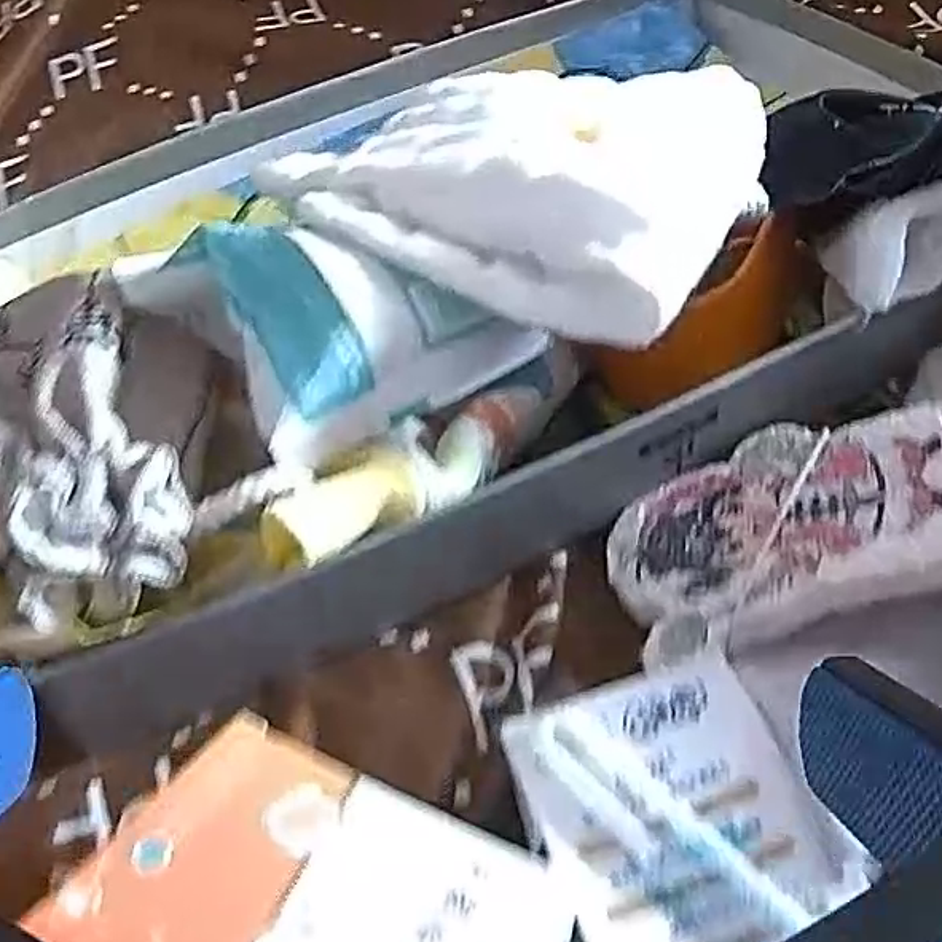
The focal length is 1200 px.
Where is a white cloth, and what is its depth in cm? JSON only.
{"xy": [576, 208], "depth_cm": 27.8}
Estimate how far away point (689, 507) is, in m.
0.297
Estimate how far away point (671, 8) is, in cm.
52.0
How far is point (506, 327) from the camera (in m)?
0.303
